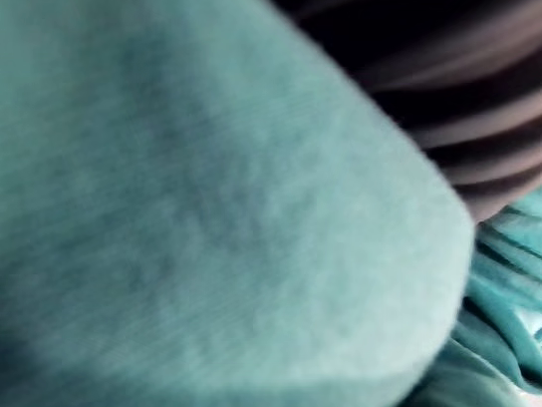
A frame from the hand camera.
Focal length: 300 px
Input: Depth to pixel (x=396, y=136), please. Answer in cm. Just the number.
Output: 6.9
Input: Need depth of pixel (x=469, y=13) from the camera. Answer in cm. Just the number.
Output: 7.5
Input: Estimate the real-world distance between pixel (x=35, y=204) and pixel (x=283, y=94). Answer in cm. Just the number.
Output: 4.7
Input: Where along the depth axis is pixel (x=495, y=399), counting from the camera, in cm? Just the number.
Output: 7.2
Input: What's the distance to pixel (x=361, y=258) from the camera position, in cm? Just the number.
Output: 6.8
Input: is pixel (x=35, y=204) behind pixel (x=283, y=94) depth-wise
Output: nope
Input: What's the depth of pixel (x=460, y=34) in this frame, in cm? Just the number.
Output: 7.7
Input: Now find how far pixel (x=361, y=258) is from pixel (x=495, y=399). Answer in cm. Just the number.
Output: 4.7
